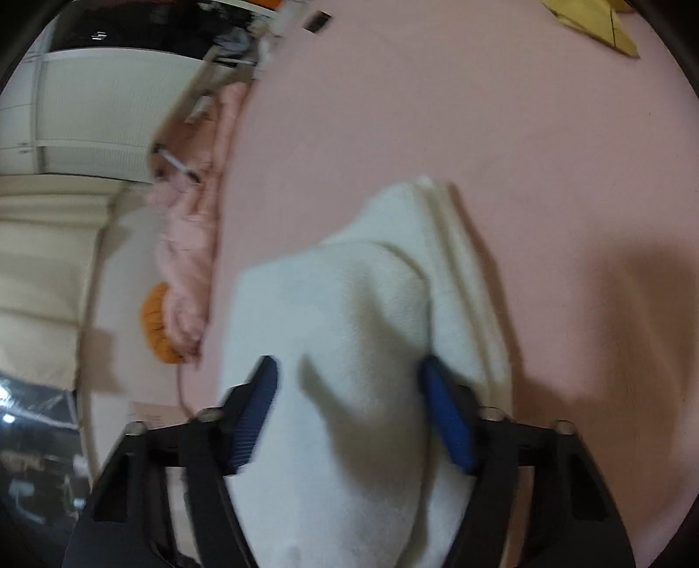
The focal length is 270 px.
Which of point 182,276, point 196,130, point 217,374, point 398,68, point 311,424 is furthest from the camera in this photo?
point 196,130

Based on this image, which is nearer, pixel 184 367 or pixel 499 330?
pixel 499 330

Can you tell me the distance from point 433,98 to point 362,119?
80 mm

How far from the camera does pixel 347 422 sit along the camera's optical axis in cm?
9.7

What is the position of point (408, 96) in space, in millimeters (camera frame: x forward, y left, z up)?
(162, -47, 150)

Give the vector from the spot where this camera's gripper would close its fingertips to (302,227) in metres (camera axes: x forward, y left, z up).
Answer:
(0.135, 0.047, 0.103)

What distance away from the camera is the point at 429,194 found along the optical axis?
0.423 ft

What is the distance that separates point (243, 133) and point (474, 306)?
0.840 m

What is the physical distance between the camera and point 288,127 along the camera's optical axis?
13.97 inches

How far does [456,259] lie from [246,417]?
0.107m

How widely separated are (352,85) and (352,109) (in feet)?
0.141

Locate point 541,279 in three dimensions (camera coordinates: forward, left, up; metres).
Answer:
(0.092, -0.082, 0.006)

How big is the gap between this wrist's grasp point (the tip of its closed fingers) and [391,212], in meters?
0.080

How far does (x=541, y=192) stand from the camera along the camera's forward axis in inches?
3.60

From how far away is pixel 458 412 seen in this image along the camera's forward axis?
0.068 m

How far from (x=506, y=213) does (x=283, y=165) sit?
12.48 inches

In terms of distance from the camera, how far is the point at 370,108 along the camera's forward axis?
0.645 feet

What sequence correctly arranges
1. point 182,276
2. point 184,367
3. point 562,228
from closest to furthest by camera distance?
point 562,228 < point 182,276 < point 184,367

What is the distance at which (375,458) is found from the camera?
89 mm

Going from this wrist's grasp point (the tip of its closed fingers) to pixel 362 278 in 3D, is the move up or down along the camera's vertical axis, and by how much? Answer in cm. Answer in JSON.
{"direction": "up", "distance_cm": 4.3}

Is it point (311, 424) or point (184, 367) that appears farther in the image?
point (184, 367)

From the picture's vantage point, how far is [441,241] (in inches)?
4.54

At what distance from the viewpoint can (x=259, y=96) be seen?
62.2cm

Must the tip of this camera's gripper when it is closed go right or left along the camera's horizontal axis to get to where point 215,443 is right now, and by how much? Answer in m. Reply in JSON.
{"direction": "left", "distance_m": 0.038}

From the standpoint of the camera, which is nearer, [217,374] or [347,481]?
[347,481]

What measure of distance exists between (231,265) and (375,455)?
1.586ft

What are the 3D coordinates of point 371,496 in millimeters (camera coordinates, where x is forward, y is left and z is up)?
(84, -9, -81)
